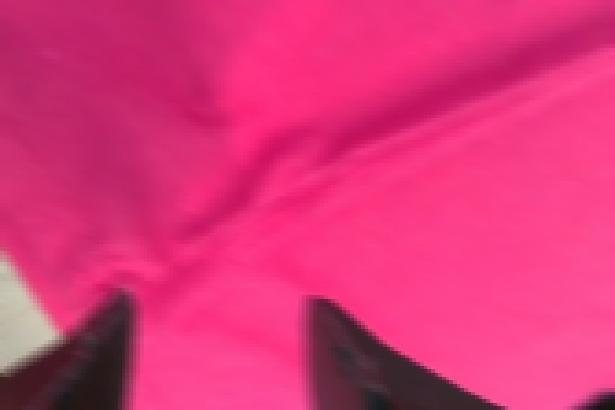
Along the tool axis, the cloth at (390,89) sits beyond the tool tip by 74 mm.
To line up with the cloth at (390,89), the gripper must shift right.
